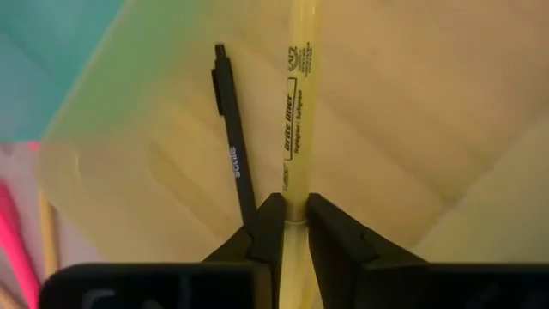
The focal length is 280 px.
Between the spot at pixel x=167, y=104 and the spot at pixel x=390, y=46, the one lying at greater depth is the spot at pixel x=167, y=104.
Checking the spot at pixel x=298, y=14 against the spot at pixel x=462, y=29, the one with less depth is the spot at pixel x=298, y=14.
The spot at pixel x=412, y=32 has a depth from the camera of 16 cm.
